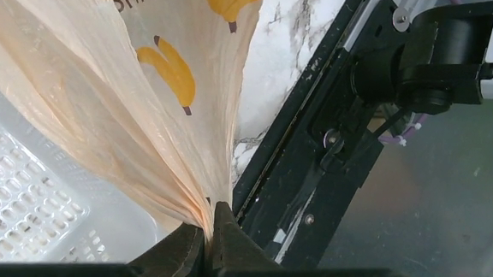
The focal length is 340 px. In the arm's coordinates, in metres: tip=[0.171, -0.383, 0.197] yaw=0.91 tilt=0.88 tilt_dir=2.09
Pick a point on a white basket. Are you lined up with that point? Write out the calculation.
White basket: at (26, 205)
Going straight down, the gripper lands at: (139, 174)
Gap right in the image ≈ -0.092 m
Gap up in the image ≈ -0.021 m
Image right, in the arm's axes = (cos(yaw), sin(yaw)) = (cos(0.91), sin(0.91)) = (0.614, 0.790)
Image up, in the arm's axes = (-sin(yaw), cos(yaw)) = (-0.790, 0.614)
Move = gap right × image right + gap up × image up = -0.092 × (0.614, 0.790) + (-0.021) × (-0.790, 0.614) = (-0.040, -0.086) m
Goal = tip + move = (0.171, -0.383) + (-0.040, -0.086) = (0.131, -0.469) m
Length of the move = √((-0.040)² + (-0.086)²) = 0.095 m
Lined up (within 0.02 m)? 0.095 ≥ 0.02, so no
